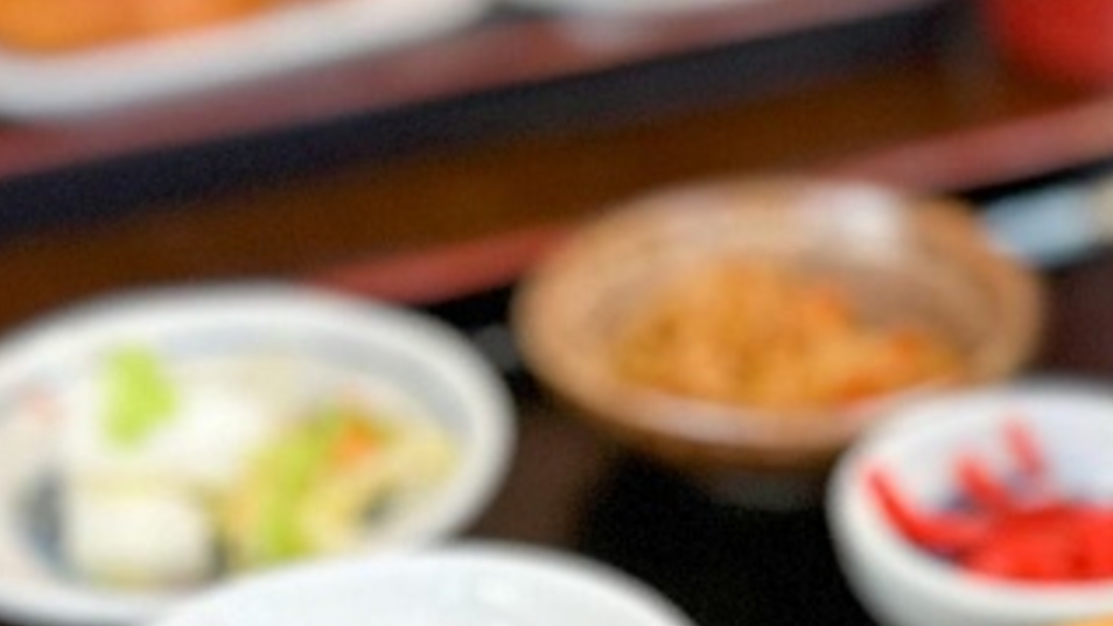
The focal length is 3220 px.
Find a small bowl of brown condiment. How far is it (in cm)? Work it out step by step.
Position in the image: (771, 323)
Edge pixels: (523, 347), (1041, 295)
Apparent span = sqrt((1041 - 523)**2 + (347 - 295)**2) = 521 px
True span ~ 8.7 cm
Distance from the camera = focal length * true span / apparent span = 3220 * 8.7 / 521 = 53.8 cm
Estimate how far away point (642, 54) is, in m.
0.63
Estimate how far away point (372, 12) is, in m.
0.63
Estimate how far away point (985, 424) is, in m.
0.50
